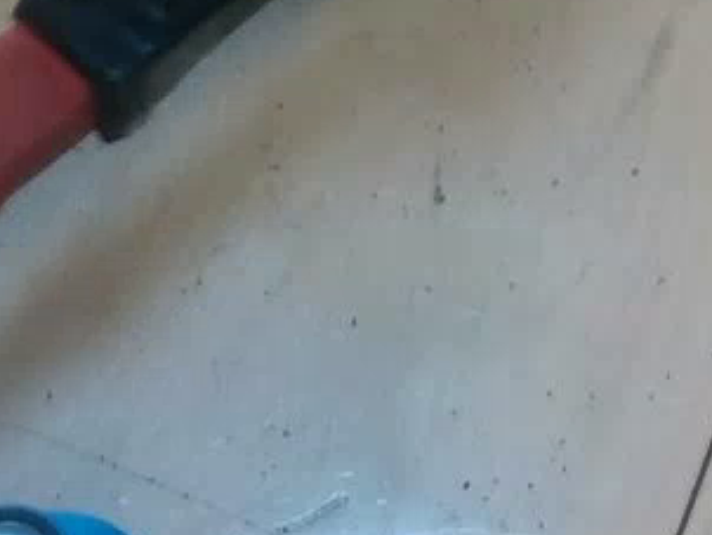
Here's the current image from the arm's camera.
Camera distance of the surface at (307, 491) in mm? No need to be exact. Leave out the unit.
329
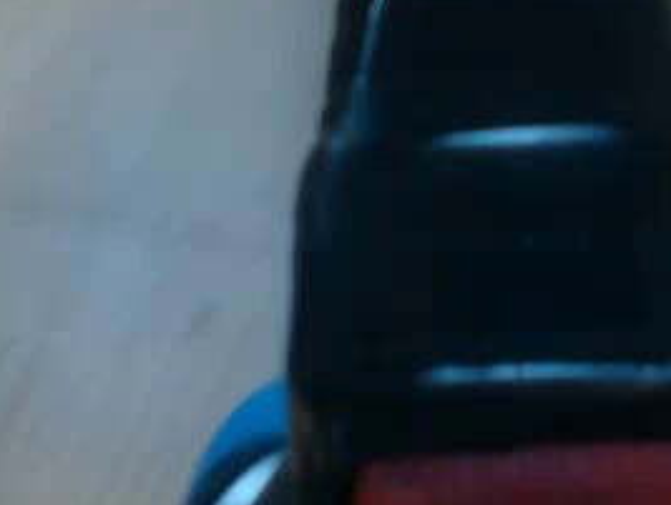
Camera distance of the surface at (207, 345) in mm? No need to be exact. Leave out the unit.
231
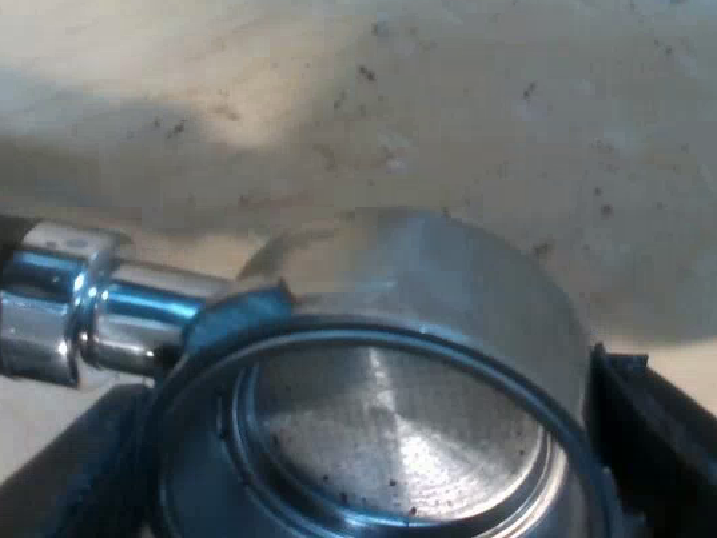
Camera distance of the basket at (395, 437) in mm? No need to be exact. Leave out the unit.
124
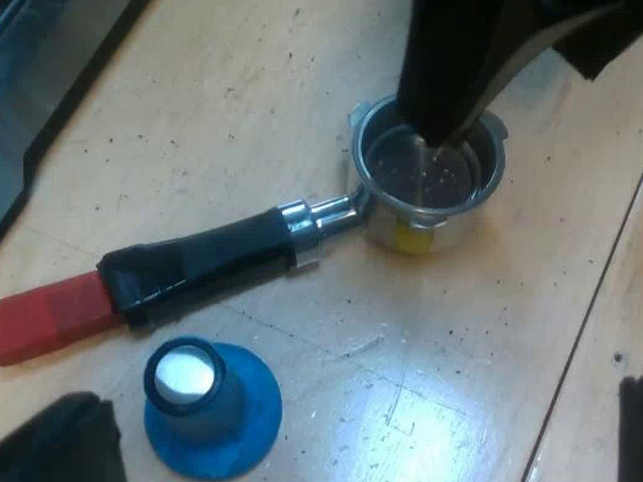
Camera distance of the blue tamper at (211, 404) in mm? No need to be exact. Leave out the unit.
223
